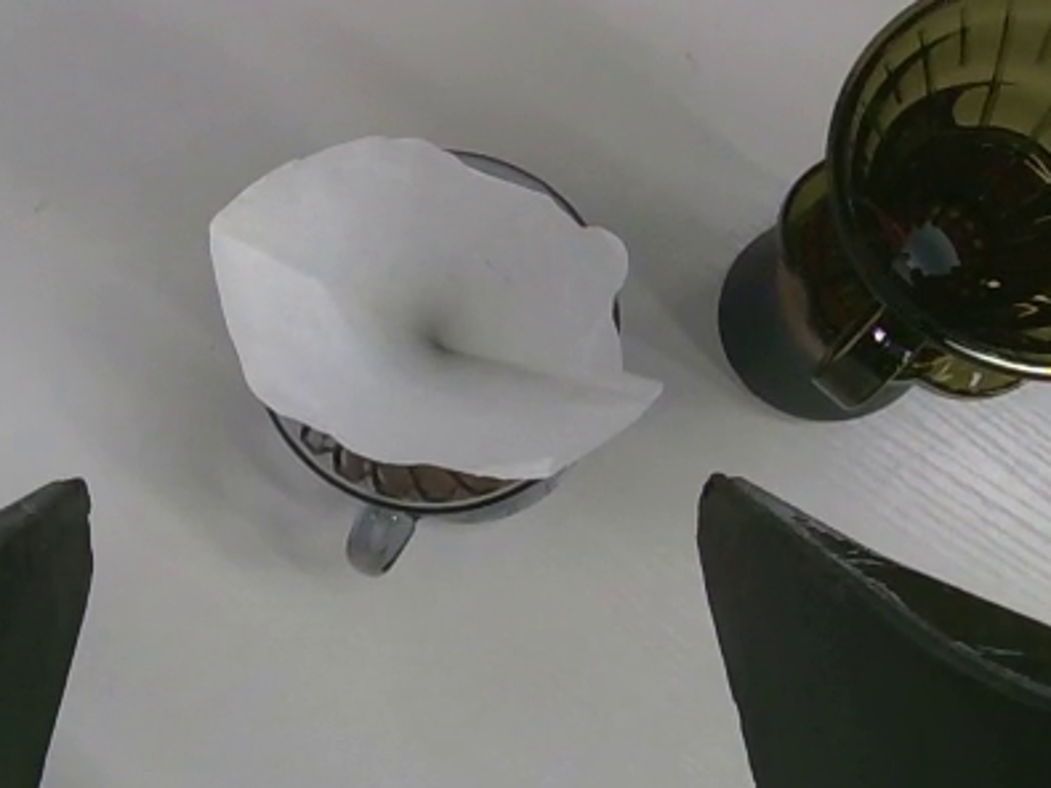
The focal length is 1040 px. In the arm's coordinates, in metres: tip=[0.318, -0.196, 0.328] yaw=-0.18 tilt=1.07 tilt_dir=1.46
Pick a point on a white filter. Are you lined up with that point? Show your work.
White filter: at (416, 302)
Where the gripper would land if it went straight down: (497, 542)
Error right in the picture ≈ -0.019 m
Error up in the picture ≈ 0.079 m
Picture right, in the arm's axes = (cos(yaw), sin(yaw)) = (cos(-0.18), sin(-0.18)) = (0.984, -0.179)
Picture up, in the arm's axes = (-sin(yaw), cos(yaw)) = (0.179, 0.984)
Move = error right × picture right + error up × picture up = -0.019 × (0.984, -0.179) + 0.079 × (0.179, 0.984) = (-0.005, 0.081) m
Goal = tip + move = (0.318, -0.196) + (-0.005, 0.081) = (0.313, -0.115) m
Distance to move = √((-0.005)² + 0.081²) = 0.081 m
Lined up (within 0.02 m)? 0.081 ≥ 0.02, so no
